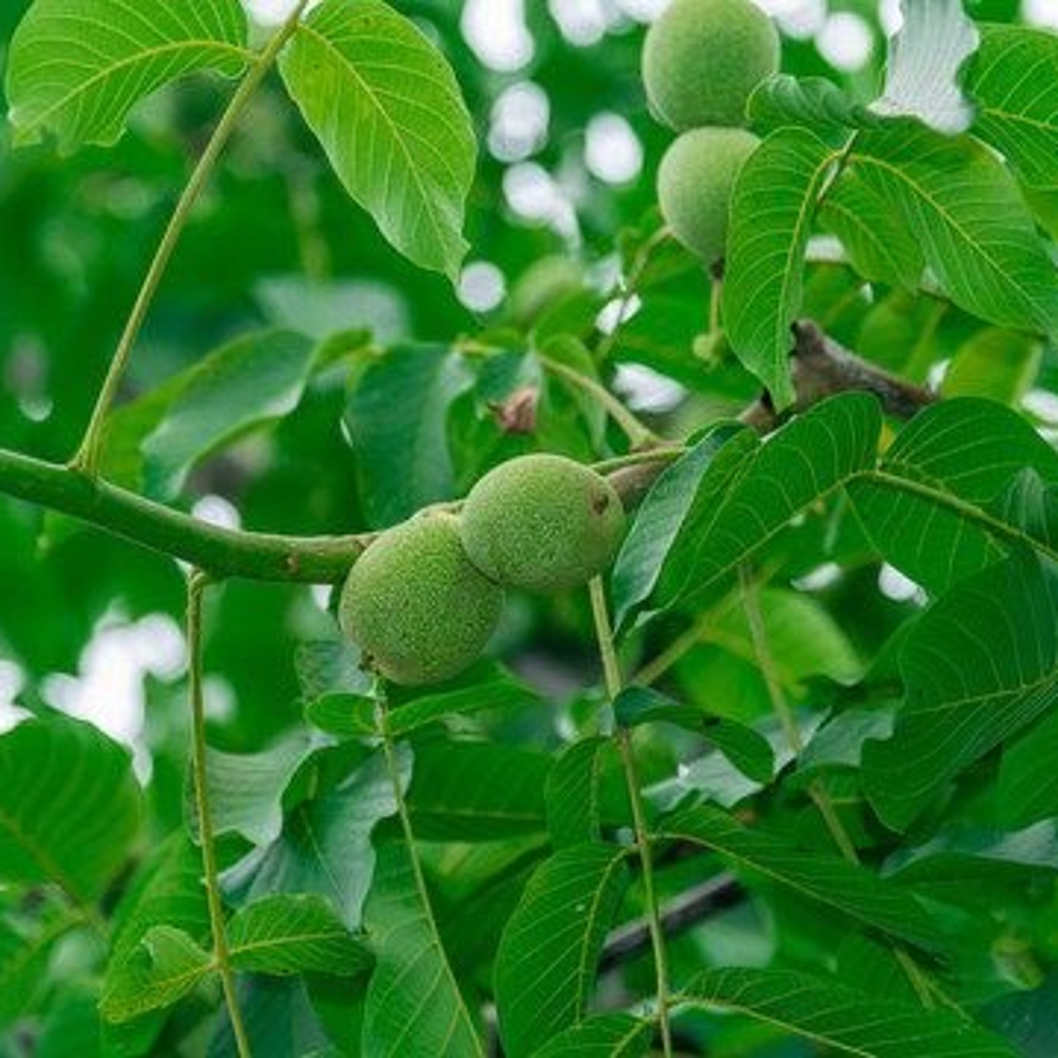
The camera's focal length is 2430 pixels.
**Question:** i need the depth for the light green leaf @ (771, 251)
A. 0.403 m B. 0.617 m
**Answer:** B.

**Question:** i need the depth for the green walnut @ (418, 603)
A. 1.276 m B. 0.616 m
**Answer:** B.

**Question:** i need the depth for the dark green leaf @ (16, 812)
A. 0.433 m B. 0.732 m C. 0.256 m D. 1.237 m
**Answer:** B.

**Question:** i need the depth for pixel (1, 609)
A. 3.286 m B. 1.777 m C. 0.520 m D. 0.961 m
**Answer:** D.

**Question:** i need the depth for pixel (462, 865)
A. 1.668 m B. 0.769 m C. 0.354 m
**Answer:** B.

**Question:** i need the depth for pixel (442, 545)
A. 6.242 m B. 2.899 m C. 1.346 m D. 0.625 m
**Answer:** D.

